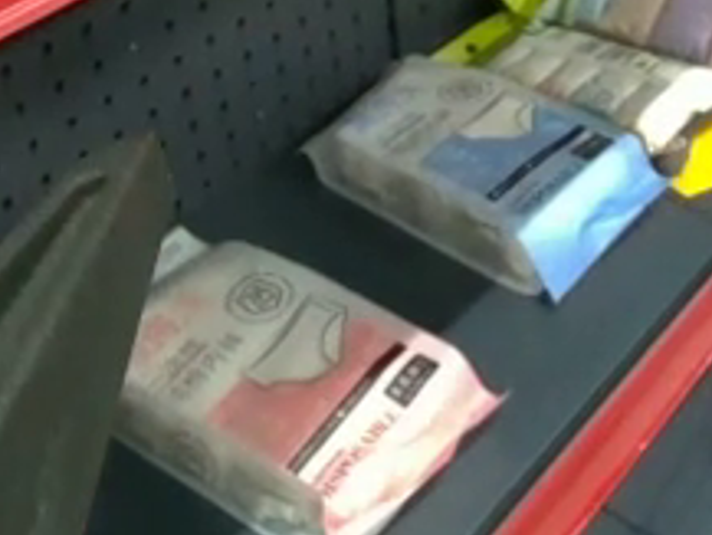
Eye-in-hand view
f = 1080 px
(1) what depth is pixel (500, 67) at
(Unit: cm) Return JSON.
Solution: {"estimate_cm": 76.9}
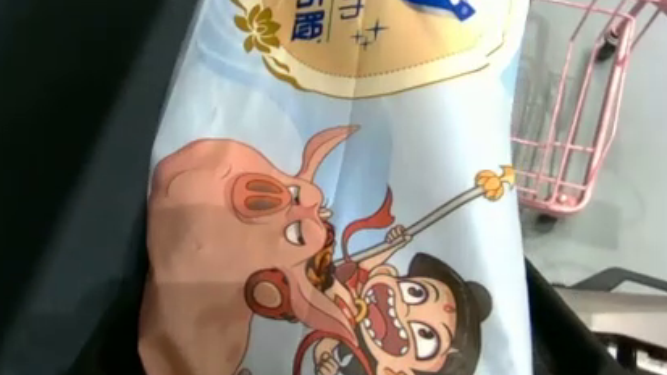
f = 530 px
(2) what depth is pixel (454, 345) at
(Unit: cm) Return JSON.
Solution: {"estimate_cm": 9.0}
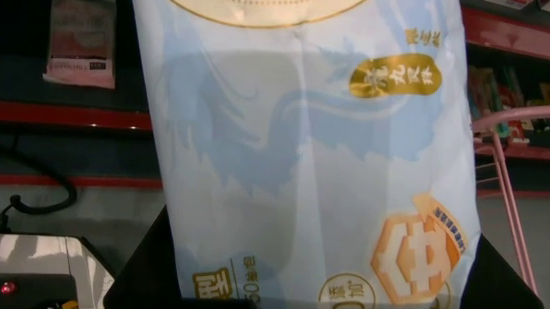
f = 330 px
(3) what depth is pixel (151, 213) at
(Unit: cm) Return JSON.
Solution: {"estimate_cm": 105.9}
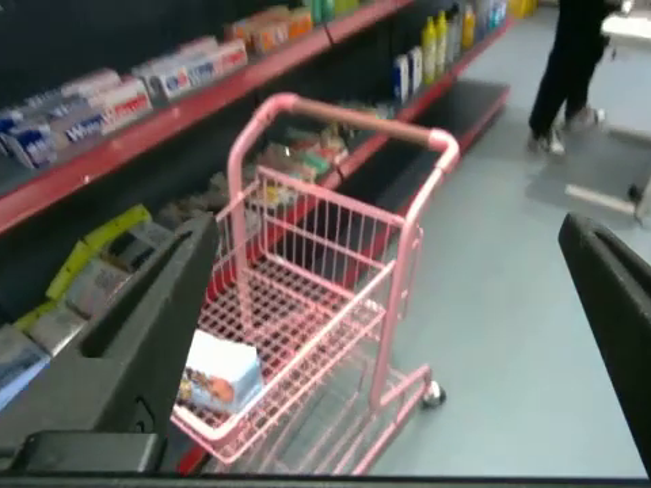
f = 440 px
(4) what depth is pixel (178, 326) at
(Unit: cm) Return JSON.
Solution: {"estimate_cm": 10.3}
